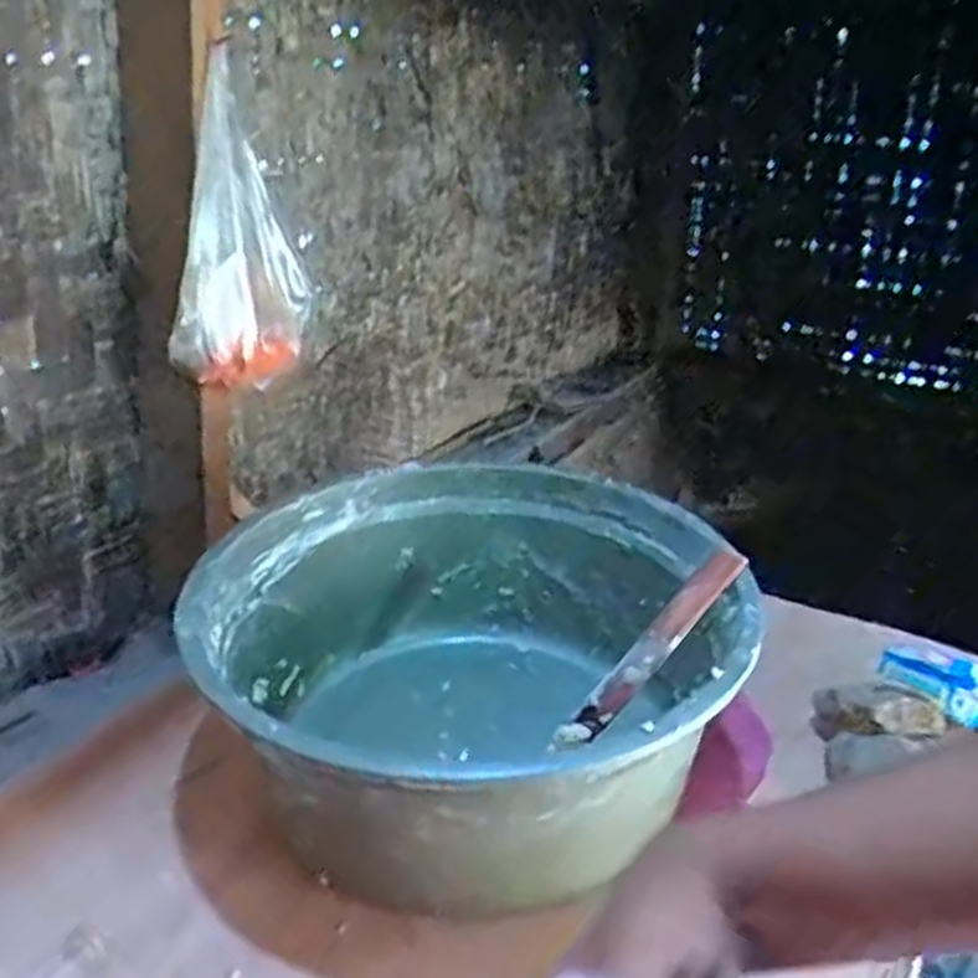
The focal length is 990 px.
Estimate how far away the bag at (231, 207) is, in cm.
93.7
